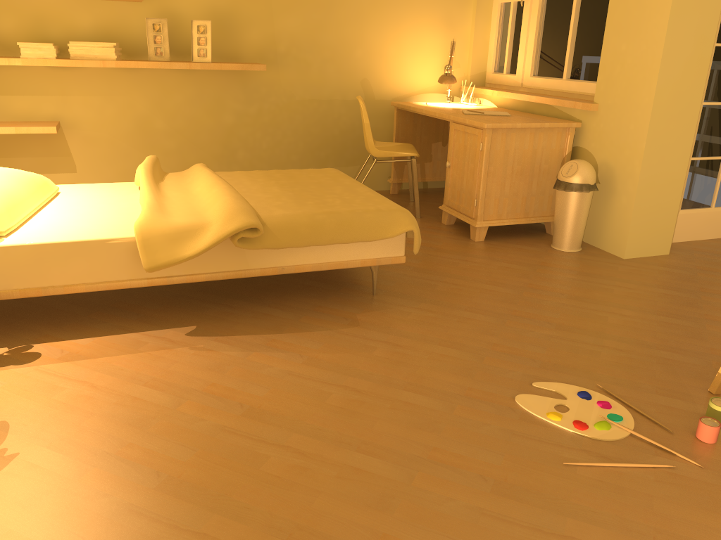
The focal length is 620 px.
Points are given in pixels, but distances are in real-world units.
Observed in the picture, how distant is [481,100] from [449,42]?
0.61m

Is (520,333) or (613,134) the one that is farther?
(613,134)

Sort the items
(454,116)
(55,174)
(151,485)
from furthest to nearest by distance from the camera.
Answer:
(55,174) → (454,116) → (151,485)

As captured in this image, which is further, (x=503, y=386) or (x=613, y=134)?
(x=613, y=134)

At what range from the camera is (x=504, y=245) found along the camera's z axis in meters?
3.81

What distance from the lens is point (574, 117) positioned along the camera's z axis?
3.92m

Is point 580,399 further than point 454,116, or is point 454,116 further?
point 454,116

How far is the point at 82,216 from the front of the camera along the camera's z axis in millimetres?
2676

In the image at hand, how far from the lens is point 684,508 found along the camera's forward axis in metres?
1.64

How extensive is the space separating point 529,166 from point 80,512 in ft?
10.3

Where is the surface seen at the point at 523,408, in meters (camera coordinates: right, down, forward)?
(0.54, 0.46, 2.07)

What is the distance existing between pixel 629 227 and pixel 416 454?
2363mm

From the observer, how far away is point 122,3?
4.06 meters

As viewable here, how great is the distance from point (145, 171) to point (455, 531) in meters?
2.28

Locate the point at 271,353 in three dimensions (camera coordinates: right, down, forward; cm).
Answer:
(-34, 32, 238)

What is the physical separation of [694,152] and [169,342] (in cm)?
328

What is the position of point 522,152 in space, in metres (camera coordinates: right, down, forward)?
(0.98, -0.72, 3.79)

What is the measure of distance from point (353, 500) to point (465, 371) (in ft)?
2.67

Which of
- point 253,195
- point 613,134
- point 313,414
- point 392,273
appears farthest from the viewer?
point 613,134

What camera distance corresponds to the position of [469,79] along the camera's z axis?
16.5ft

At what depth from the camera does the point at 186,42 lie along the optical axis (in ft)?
14.0

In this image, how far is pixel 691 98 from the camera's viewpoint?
3.41 metres

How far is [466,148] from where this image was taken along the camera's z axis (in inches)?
152
